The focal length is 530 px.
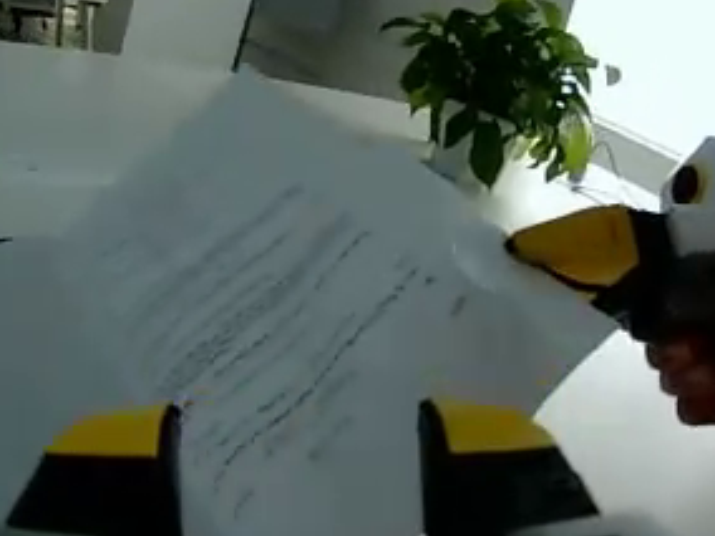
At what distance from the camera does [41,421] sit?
20.7cm

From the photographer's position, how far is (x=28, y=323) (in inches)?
9.96

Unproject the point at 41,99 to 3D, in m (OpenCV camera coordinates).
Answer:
(-0.411, -0.206, 0.576)

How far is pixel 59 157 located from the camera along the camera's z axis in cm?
45.7

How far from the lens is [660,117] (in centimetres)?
206.7

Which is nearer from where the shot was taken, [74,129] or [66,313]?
[66,313]

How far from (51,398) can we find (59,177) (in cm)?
27.9

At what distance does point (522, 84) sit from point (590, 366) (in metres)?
0.452

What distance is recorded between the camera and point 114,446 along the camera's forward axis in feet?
0.302

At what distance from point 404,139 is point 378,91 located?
215.1cm

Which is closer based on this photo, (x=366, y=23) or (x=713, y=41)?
(x=713, y=41)

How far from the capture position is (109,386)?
0.791ft

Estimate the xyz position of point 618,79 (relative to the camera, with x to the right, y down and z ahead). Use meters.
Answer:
(0.471, -0.309, 0.817)

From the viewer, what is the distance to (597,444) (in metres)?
0.347

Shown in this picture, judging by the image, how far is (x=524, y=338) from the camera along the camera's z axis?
0.170m

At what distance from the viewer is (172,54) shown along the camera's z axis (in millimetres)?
2633

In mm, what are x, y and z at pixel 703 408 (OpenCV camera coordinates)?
(161, 74, 204)

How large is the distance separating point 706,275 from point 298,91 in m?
1.133

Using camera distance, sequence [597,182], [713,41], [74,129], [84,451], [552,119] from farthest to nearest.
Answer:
[713,41] → [597,182] → [552,119] → [74,129] → [84,451]

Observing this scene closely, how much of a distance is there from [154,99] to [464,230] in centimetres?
68.7

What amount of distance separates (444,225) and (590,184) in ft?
4.341

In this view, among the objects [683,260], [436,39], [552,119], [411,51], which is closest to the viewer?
[683,260]

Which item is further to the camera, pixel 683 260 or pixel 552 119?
pixel 552 119
